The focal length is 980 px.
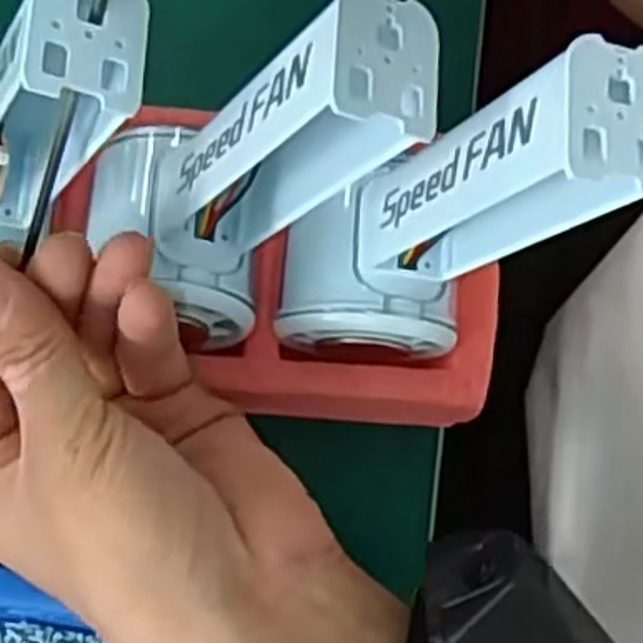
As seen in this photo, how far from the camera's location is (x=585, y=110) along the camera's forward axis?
0.21 metres

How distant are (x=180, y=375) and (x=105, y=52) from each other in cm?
10.7

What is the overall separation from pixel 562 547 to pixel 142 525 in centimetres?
19.6

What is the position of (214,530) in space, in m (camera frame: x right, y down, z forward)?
(-0.027, 0.052, 0.242)

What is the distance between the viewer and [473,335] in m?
0.32

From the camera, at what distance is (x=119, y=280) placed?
24.3 cm

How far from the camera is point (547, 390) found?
0.41m

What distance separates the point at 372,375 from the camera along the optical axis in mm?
313

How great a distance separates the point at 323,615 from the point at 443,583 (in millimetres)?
31

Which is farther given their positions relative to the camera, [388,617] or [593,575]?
[593,575]

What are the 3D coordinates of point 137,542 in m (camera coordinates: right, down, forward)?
(-0.044, 0.053, 0.230)

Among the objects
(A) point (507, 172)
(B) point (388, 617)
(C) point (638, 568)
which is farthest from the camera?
(C) point (638, 568)

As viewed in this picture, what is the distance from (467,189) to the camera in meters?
0.24

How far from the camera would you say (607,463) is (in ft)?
1.19

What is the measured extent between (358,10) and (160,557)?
0.13m

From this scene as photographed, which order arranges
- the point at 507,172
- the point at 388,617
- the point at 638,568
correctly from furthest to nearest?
the point at 638,568
the point at 388,617
the point at 507,172

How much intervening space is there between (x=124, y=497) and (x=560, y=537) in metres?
0.20

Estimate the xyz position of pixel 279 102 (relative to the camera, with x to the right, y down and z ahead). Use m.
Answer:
(-0.010, -0.050, 0.225)

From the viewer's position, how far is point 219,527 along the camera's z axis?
0.798 ft

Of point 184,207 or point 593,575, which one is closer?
point 184,207

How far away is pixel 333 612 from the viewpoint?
252 mm

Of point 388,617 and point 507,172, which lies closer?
point 507,172
